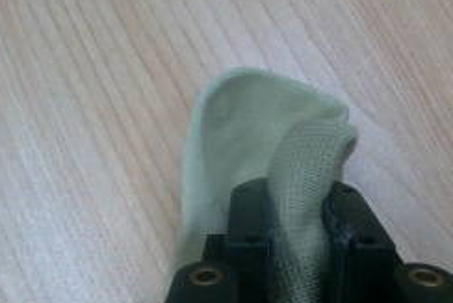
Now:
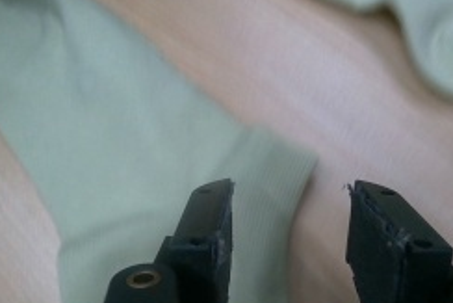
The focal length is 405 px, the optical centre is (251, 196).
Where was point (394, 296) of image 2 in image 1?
on the gripper
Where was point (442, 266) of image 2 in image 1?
on the gripper
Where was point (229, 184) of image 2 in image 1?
on the gripper
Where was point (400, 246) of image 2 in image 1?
on the gripper
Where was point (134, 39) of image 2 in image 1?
out of view
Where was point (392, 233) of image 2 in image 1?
on the gripper
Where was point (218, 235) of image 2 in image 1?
on the gripper
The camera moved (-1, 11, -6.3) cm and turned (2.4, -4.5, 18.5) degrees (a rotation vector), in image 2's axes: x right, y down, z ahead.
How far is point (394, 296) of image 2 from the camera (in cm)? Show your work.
In image 1: it moves with the camera, so can't triangulate
Depth by eye: about 7.4 cm
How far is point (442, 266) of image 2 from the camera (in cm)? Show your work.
In image 1: it moves with the camera, so can't triangulate
Depth by eye: about 7.0 cm
